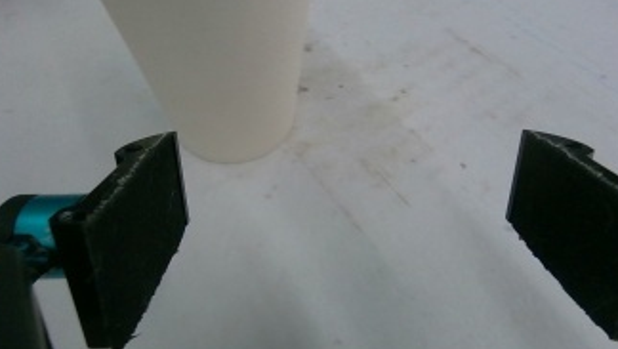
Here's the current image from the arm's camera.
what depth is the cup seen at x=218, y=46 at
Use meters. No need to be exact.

0.12 m

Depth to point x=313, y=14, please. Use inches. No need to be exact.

9 in

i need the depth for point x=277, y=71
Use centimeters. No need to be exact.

14 cm

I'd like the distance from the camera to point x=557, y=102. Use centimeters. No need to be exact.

20 cm

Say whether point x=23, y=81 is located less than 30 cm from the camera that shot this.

yes

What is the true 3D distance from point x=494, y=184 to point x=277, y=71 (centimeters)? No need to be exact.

10 cm

